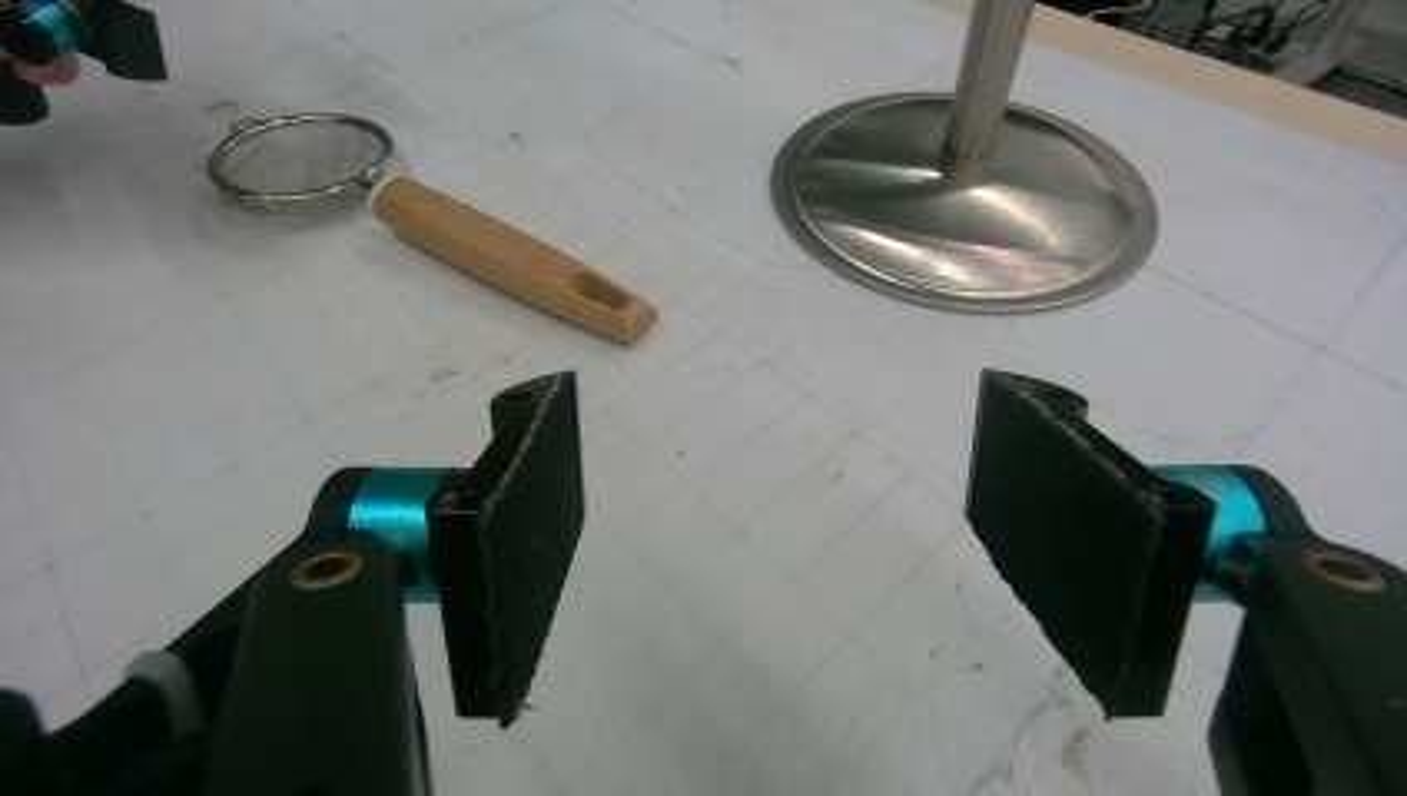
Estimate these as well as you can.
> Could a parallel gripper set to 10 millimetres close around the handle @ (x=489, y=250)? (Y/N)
N.
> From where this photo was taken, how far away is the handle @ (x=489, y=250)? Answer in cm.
Approx. 24.4 centimetres.
